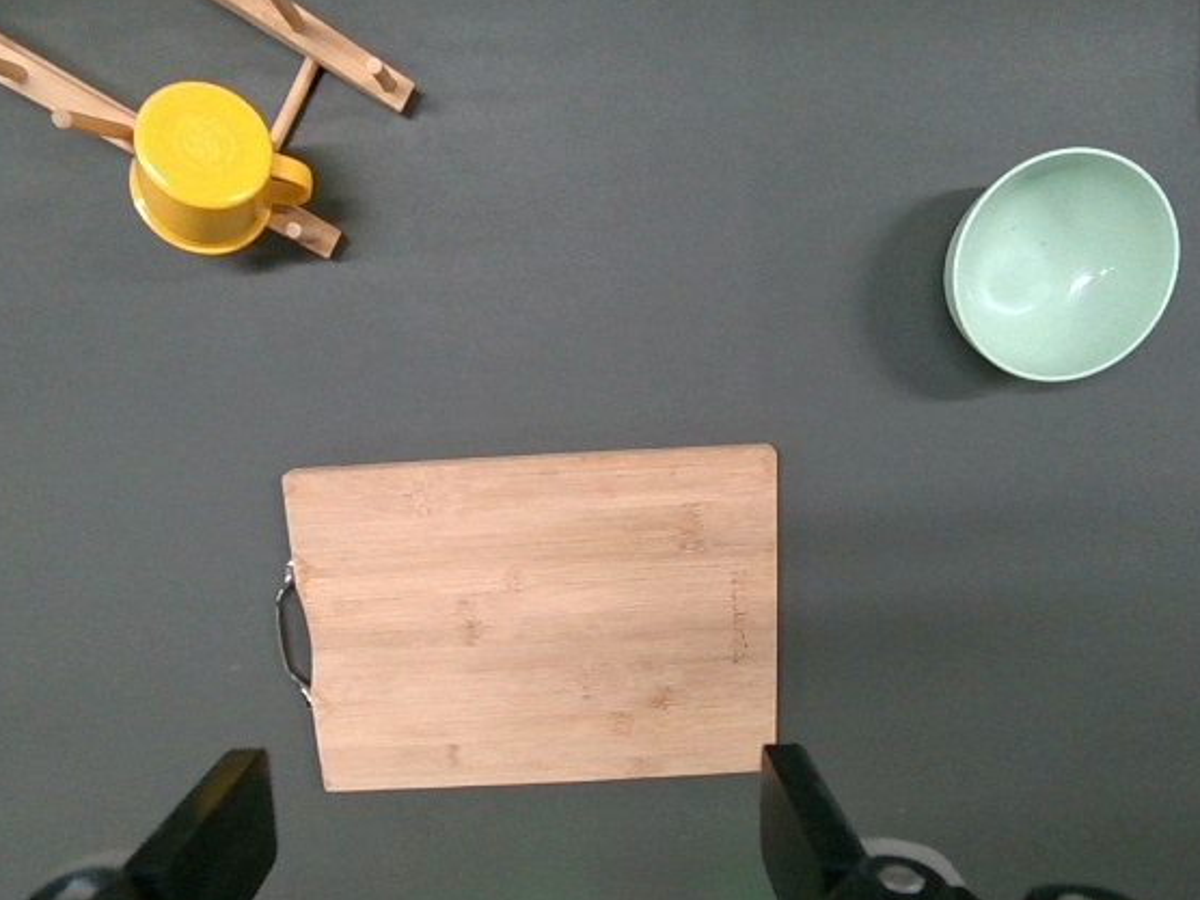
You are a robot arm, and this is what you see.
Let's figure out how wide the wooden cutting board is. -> ~32.4cm
